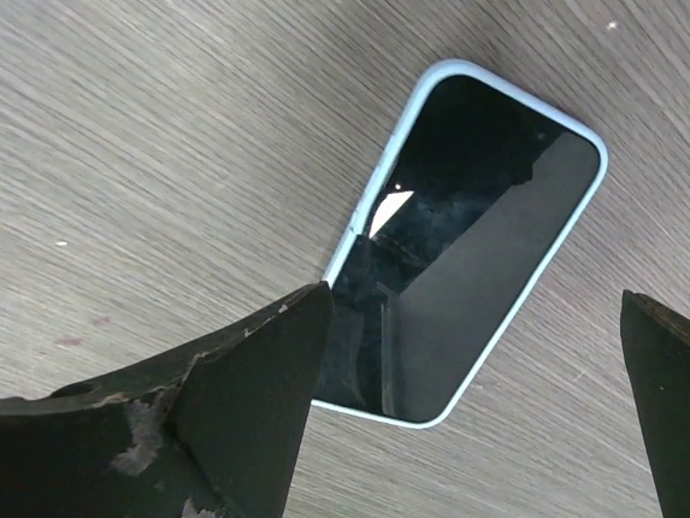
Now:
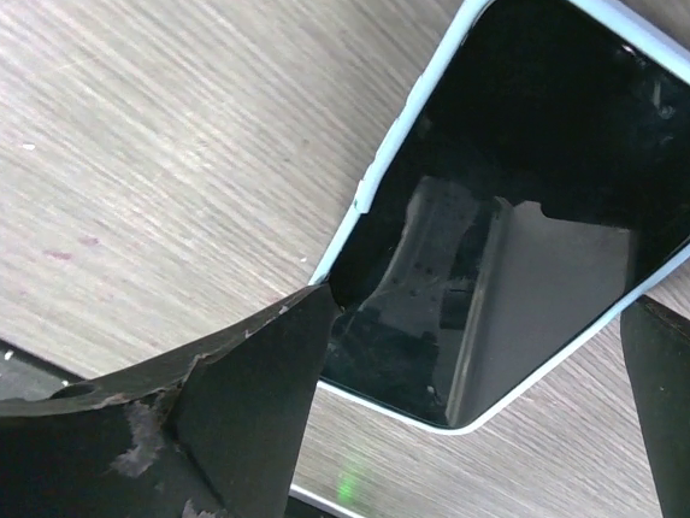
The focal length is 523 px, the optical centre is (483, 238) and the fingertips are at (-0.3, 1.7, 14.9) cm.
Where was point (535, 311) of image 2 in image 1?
[467, 294]
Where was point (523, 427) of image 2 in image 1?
[479, 417]
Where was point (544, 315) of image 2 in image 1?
[474, 295]
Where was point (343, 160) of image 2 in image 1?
[316, 208]
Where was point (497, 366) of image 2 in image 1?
[447, 356]
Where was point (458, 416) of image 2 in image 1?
[425, 410]
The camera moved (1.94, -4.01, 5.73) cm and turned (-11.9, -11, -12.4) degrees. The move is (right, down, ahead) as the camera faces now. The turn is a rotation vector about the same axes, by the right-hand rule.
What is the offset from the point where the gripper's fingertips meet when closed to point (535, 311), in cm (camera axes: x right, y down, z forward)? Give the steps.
Same point in image 1: (467, 294)
Lens distortion: small
Without the rotation = (467, 294) rotated by (11.9, 11, 12.4) degrees = (568, 192)
Parallax in y = 192 − 311 = -119 px
Pixels from centre = 192 − 238 = -46 px
Depth = (focal length × move down − pixels from centre × move ahead) / parallax = (523 × (-4.01) − (-46) × 5.73) / (-119) = (-2097.23 − (-263.58)) / (-119) = -1833.65 / (-119) = 15.4 cm
Right of the camera = (x − centre x) × depth / focal length = (535 − 483) × 15.4 / 523 = 1.5 cm
Down from the camera = (y − centre y) × depth / focal length = (311 − 238) × 15.4 / 523 = 2.1 cm
Offset = (right, down, depth) − fingertips = (1.5, 2.1, 15.4) − (-0.3, 1.7, 14.9) = (1.8, 0.4, 0.5) cm
Would closing now pinch that exact spot? yes
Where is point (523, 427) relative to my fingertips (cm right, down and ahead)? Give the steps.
Same point in image 1: (479, 417)
Lens distortion: small
Without the rotation = (479, 417) rotated by (11.9, 11, 12.4) degrees = (552, 310)
Parallax in y = 310 − 427 = -117 px
Pixels from centre = 310 − 238 = 72 px
Depth = (focal length × move down − pixels from centre × move ahead) / parallax = (523 × (-4.01) − 72 × 5.73) / (-117) = (-2097.23 − 412.56) / (-117) = -2509.79 / (-117) = 21.5 cm
Right of the camera = (x − centre x) × depth / focal length = (523 − 483) × 21.5 / 523 = 1.6 cm
Down from the camera = (y − centre y) × depth / focal length = (427 − 238) × 21.5 / 523 = 7.8 cm
Offset = (right, down, depth) − fingertips = (1.6, 7.8, 21.5) − (-0.3, 1.7, 14.9) = (1.9, 6.1, 6.6) cm
Would closing now pinch that exact spot? no
